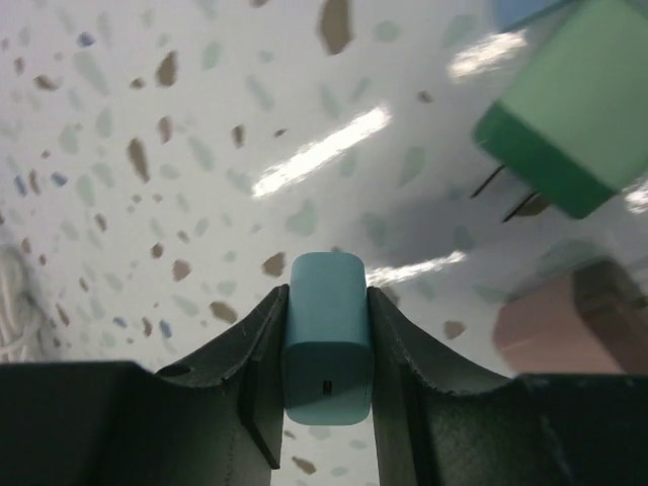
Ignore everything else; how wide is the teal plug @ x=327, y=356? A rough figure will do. The teal plug @ x=327, y=356: about 25 mm.
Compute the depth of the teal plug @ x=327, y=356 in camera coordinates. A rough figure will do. Around 114 mm.
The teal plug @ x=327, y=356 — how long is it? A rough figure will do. Estimated 58 mm.
